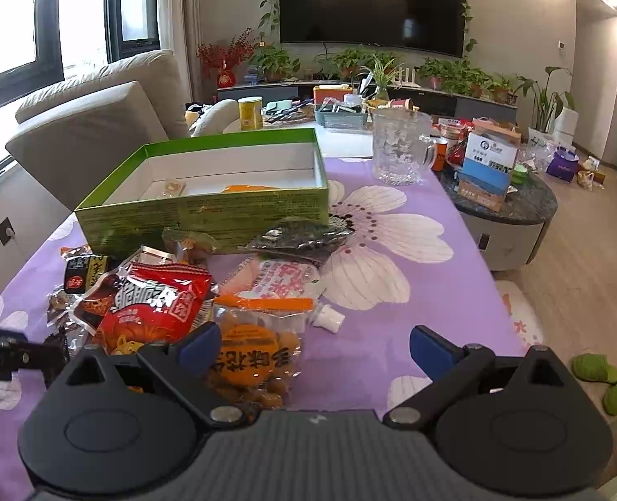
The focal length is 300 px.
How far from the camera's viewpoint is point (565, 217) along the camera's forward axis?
137.1 centimetres

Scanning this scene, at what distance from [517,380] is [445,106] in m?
2.690

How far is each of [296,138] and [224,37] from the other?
2.377 m

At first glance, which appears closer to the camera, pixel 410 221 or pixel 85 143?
pixel 410 221

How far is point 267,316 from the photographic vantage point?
190 mm

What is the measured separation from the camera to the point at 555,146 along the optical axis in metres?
1.772

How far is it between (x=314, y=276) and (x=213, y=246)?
0.098m

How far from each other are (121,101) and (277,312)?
0.610 metres

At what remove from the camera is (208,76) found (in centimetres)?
217.0

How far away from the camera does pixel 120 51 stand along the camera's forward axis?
4.481 ft

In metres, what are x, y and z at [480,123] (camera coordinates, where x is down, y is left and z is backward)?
(-0.338, -0.453, -0.660)

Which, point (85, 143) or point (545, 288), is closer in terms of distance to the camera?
point (85, 143)

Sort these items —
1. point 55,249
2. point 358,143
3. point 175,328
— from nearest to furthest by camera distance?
point 175,328
point 55,249
point 358,143

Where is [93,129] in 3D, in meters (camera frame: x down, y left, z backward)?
(-0.293, 0.520, -0.555)

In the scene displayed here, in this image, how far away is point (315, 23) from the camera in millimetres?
1950

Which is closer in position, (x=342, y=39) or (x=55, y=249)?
(x=55, y=249)

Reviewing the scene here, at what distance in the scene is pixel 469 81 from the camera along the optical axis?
2.024 metres

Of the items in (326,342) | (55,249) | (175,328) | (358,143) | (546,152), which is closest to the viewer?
(175,328)

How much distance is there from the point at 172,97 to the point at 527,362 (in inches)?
32.90

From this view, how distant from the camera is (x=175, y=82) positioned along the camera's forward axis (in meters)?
0.644

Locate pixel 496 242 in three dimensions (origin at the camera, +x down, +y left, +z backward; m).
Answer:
(-0.025, -0.537, -0.754)

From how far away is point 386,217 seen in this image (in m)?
0.340

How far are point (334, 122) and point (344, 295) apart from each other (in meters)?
0.843
